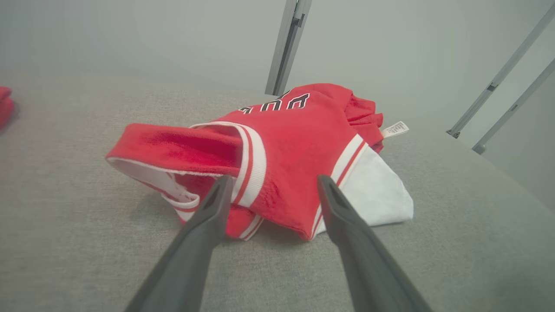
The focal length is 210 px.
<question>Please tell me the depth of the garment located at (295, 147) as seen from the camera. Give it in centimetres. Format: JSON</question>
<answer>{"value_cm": 17.1}</answer>
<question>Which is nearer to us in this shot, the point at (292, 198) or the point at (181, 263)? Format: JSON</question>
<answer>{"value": "point at (181, 263)"}</answer>
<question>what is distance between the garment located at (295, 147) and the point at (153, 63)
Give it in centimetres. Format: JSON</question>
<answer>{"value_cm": 57.2}</answer>
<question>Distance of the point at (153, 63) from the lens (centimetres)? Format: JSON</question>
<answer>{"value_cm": 55.1}</answer>
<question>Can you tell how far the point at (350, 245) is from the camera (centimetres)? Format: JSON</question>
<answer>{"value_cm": 7.0}</answer>
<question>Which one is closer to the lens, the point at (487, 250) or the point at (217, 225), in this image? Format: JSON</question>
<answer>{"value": "point at (217, 225)"}</answer>
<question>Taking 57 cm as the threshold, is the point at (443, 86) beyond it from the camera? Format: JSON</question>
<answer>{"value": true}</answer>
